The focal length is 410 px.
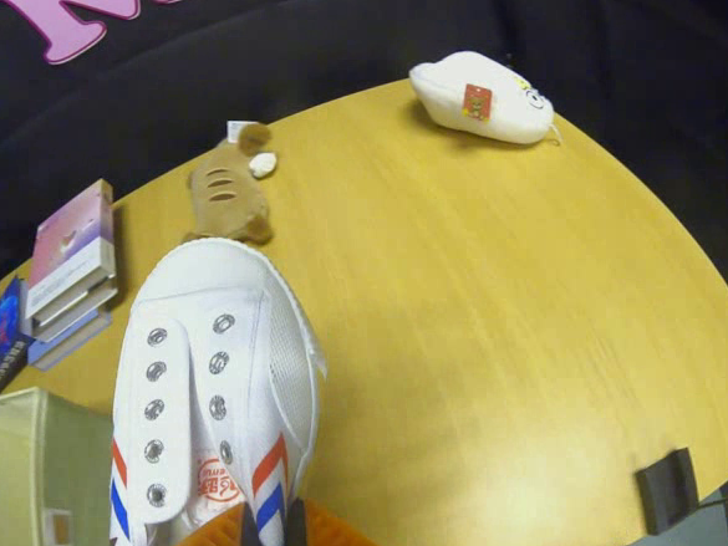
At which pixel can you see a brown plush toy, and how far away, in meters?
(232, 192), 0.499 meters

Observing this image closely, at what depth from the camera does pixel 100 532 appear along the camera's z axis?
0.220 meters

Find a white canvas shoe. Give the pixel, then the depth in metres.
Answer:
(205, 378), 0.135 metres

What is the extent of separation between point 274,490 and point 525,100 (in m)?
0.559

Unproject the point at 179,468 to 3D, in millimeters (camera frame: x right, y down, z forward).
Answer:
(-60, 74, 111)

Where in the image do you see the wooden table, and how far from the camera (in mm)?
(504, 341), 373 mm

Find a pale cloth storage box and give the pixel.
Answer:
(25, 504)

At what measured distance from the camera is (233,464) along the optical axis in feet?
0.388

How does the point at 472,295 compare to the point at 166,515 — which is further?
the point at 472,295

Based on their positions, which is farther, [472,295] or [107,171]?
[107,171]

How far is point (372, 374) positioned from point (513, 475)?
0.561 ft

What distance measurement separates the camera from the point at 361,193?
53.5 cm

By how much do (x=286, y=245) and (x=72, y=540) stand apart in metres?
0.436

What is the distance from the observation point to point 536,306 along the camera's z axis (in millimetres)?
389

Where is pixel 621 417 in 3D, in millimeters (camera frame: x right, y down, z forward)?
(249, 132, 303)

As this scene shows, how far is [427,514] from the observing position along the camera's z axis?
0.284 m

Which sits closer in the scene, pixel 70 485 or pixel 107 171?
pixel 70 485

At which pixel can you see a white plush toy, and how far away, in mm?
(482, 98), 446 mm

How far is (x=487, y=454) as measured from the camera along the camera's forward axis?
0.309 metres

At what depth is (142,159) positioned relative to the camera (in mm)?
672

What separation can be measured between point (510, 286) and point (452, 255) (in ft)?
0.247

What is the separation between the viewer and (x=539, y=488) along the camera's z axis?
280 millimetres
